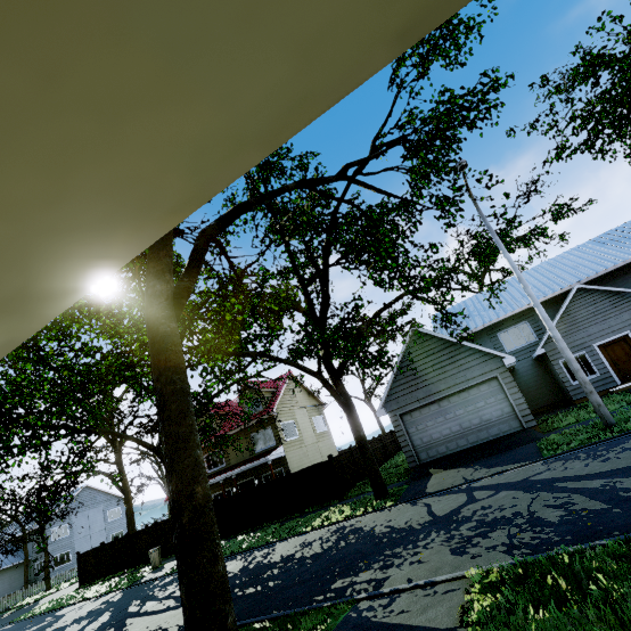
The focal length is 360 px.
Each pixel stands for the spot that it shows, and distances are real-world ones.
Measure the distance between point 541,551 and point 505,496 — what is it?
3766mm

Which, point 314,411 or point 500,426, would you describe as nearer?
point 500,426

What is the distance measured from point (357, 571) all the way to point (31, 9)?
9804 millimetres

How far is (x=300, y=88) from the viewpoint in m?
0.96

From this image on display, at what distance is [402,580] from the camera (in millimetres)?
6754

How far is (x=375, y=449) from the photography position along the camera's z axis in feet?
82.7

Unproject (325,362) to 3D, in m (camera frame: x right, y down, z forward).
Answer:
(0.49, 2.25, 17.51)

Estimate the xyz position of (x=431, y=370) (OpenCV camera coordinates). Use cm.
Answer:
(569, 269, 1770)

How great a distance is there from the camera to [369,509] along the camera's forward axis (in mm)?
13877

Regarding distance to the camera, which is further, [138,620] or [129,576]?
[129,576]

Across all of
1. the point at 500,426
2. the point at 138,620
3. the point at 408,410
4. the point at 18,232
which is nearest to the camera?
the point at 18,232

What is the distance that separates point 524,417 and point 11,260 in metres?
18.1

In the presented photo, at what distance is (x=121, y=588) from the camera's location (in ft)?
63.8

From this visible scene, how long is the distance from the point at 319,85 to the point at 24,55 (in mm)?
638

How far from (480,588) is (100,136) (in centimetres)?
670

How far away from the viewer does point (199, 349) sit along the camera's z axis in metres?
12.5

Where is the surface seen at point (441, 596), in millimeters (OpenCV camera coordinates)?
(1919, 4260, 5527)

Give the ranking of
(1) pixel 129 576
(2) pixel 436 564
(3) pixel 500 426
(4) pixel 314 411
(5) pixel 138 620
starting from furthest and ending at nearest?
(4) pixel 314 411 > (1) pixel 129 576 > (3) pixel 500 426 > (5) pixel 138 620 > (2) pixel 436 564

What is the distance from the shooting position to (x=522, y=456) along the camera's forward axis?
1271 cm

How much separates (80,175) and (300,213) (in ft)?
61.6

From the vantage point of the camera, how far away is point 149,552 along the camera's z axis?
21152mm

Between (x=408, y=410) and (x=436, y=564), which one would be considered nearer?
(x=436, y=564)

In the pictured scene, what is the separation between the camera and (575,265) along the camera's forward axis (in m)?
23.6
